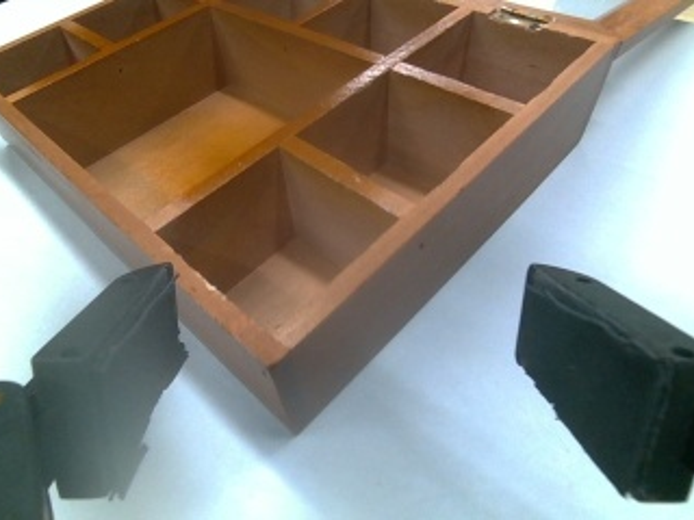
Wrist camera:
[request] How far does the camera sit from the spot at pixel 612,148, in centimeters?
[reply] ~23.2 cm
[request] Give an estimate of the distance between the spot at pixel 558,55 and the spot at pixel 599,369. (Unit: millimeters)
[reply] ~178 mm
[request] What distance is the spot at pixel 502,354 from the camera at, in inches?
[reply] ~6.6 in
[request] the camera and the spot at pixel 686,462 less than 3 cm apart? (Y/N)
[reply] N
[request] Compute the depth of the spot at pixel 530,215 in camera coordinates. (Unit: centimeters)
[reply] ~20.8 cm
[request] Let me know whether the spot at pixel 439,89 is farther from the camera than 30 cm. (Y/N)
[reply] N
